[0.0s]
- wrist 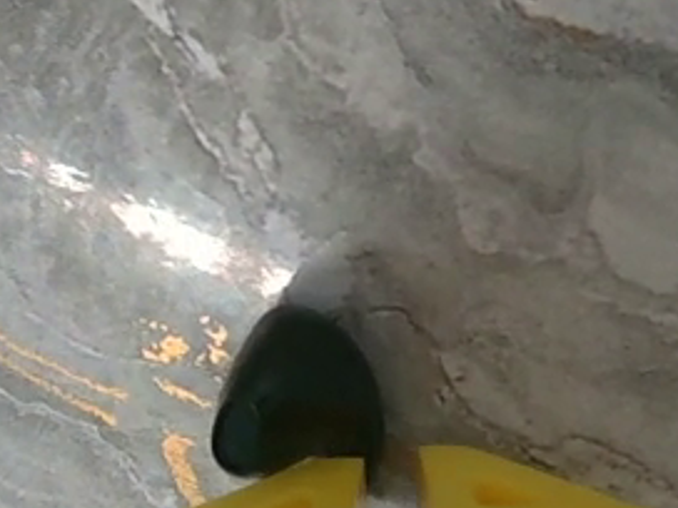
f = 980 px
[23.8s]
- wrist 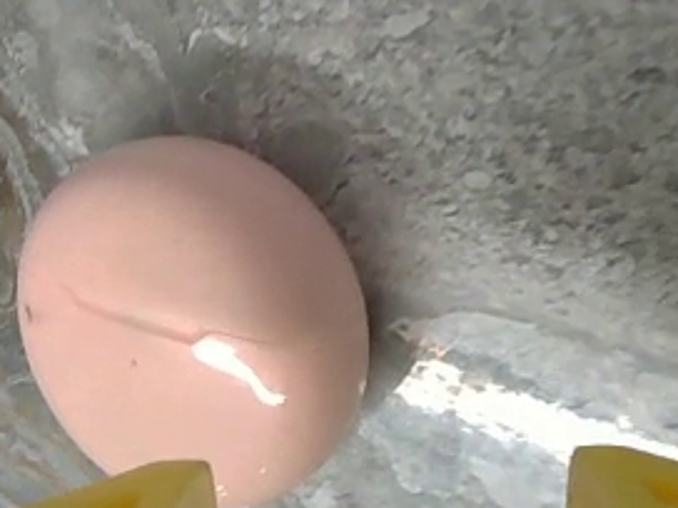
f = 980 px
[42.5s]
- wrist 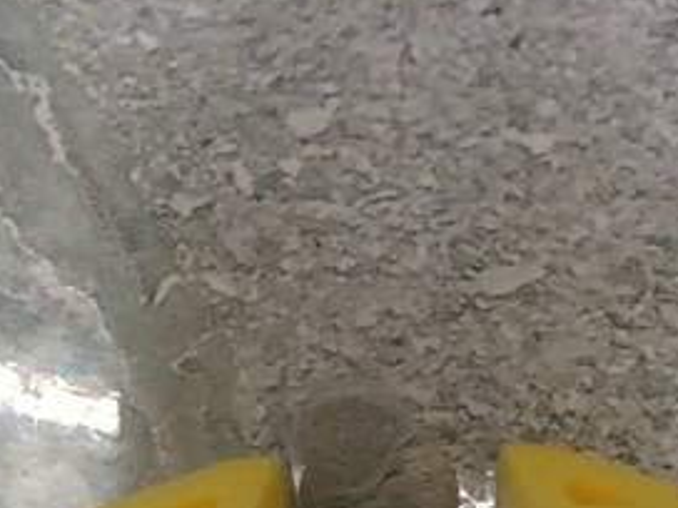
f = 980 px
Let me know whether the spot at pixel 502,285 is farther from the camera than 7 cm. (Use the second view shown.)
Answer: Yes.
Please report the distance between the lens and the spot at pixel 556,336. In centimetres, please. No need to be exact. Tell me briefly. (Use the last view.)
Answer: Depth: 9 cm.
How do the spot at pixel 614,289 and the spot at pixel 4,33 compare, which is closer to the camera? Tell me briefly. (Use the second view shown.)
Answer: The spot at pixel 614,289, I think.
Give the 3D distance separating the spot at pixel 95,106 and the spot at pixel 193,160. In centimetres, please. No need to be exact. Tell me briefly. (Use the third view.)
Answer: About 1 cm.
